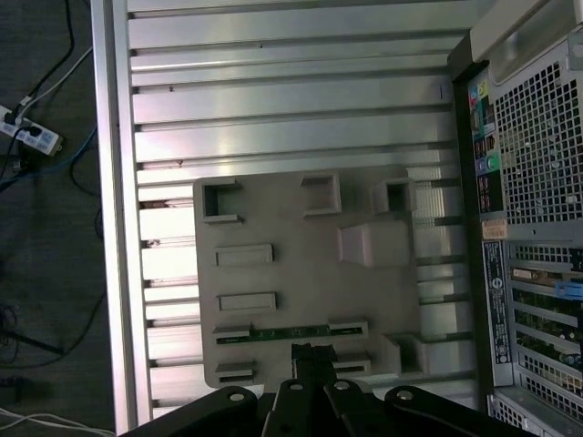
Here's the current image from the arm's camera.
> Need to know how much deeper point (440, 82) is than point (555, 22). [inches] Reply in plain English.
Close to 5.1 inches.
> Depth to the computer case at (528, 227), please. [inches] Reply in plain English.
The computer case at (528, 227) sits about 11.2 inches away.
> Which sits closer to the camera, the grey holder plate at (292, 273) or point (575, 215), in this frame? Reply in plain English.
Point (575, 215) sits closer.
